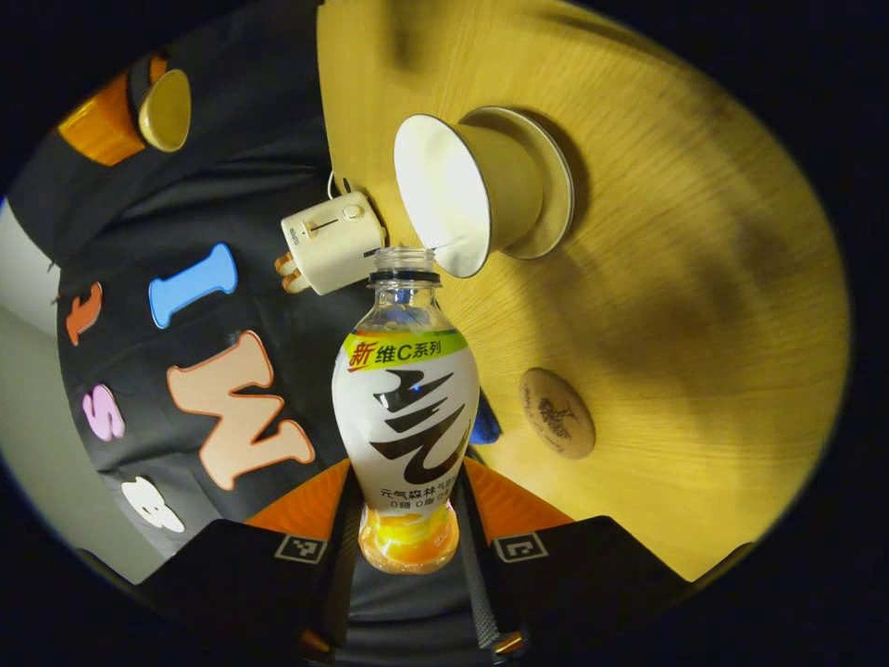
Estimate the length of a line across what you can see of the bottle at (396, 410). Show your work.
Physical size: about 5.2 cm
Edge pixels: (334, 410), (476, 410)
Size in pixels = 476 - 334 = 142 px
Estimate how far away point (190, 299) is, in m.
0.623
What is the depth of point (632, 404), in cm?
14.4
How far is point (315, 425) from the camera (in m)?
0.634
